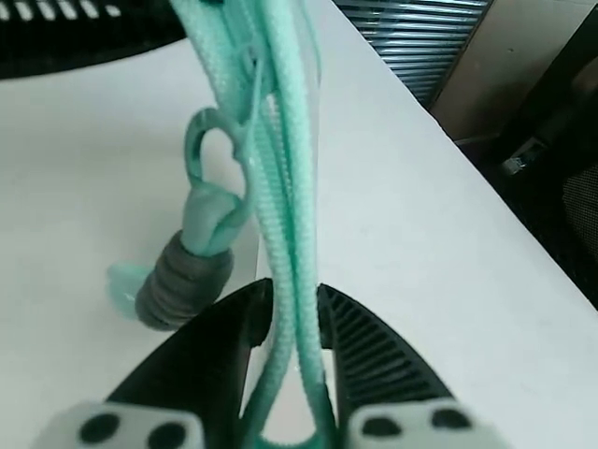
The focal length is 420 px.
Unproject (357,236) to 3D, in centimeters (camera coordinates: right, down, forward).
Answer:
(4.1, 0.9, 34.3)

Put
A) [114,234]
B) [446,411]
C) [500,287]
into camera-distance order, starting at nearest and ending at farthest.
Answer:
[446,411] → [114,234] → [500,287]

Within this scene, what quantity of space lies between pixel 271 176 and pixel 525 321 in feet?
1.082

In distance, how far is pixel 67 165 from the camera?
282 mm

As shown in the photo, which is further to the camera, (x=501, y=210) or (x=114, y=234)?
(x=501, y=210)

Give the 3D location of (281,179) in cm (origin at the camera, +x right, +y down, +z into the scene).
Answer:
(-0.7, -1.2, 11.4)

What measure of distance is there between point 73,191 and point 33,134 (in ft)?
0.173

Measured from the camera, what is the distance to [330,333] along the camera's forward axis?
0.117 m

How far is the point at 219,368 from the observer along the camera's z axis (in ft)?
0.314

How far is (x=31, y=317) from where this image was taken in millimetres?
226

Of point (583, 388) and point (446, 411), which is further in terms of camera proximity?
point (583, 388)

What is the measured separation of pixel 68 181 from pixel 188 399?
0.240m

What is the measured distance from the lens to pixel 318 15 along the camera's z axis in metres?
0.515

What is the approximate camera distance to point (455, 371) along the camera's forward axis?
30.8 cm

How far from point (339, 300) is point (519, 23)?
1.282 m

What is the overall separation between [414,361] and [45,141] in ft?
0.947

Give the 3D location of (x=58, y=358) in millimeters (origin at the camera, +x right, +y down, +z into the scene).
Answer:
(-130, 70, 220)

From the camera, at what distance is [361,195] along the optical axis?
0.370 meters

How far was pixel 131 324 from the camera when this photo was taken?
24.3cm

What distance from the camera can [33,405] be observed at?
0.673ft

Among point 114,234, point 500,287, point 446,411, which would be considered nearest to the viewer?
point 446,411

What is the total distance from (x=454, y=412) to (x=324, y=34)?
488 millimetres
